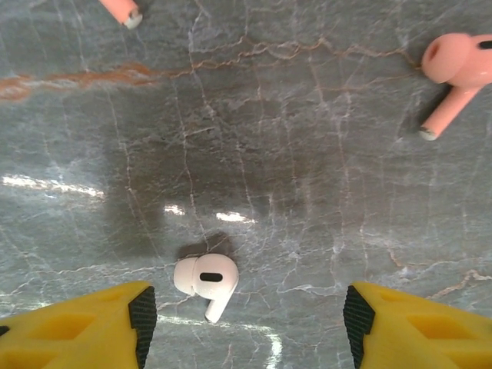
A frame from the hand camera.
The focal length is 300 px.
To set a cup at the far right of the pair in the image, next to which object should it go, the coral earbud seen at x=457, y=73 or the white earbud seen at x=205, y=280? the coral earbud
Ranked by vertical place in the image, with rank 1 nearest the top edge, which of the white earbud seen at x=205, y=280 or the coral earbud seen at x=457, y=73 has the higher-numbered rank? the white earbud
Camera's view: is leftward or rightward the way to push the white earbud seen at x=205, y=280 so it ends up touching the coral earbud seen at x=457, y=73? rightward
